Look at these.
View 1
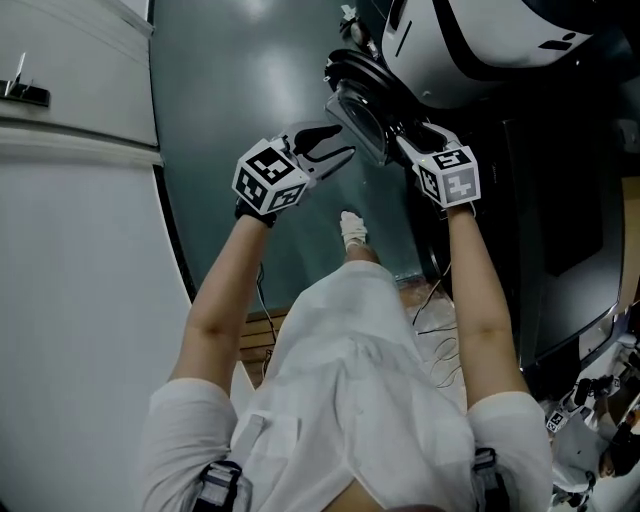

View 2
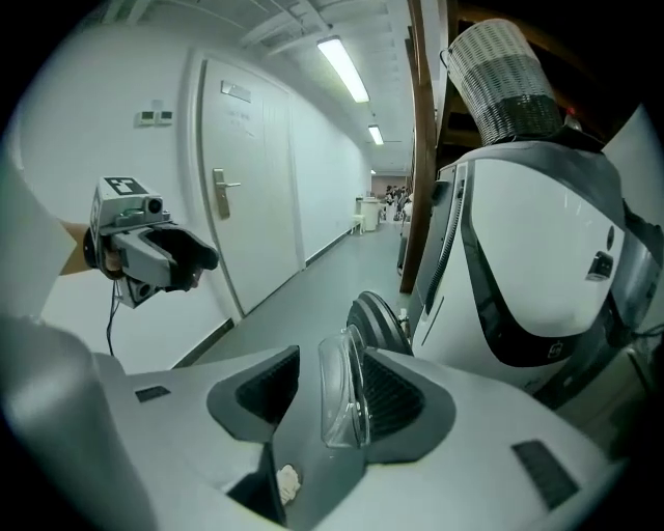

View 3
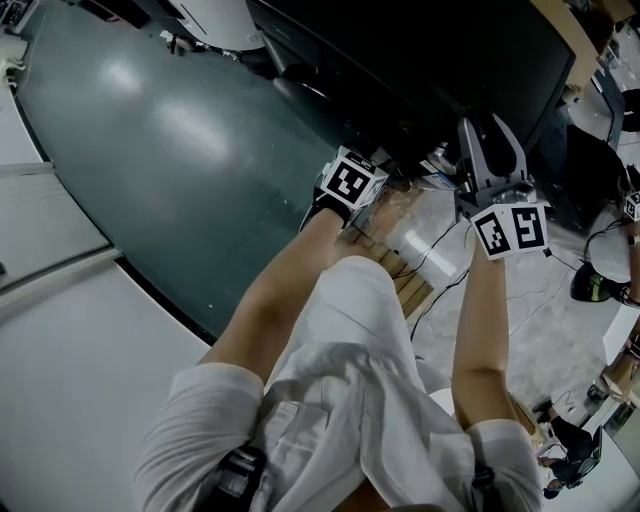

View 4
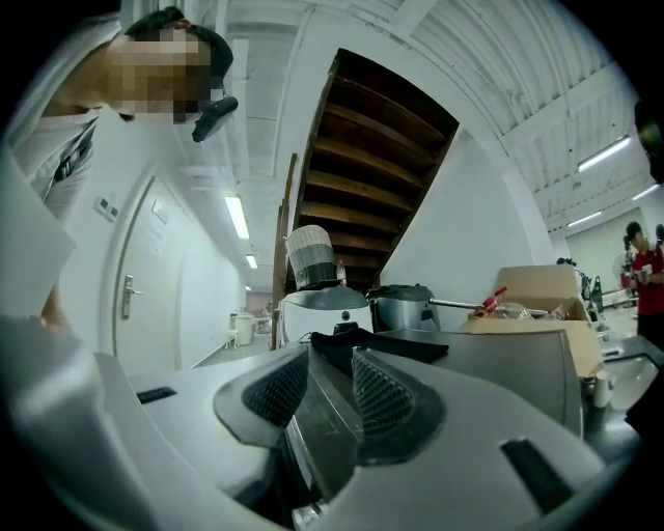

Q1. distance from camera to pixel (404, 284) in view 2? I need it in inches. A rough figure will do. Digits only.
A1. 58

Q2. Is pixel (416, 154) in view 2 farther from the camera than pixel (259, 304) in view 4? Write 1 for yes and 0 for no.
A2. 0

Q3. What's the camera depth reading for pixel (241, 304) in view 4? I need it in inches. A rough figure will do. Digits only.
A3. 156

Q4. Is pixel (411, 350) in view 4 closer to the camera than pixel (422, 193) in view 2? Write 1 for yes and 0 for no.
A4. 1

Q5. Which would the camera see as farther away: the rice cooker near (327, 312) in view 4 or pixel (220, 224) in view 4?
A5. pixel (220, 224) in view 4

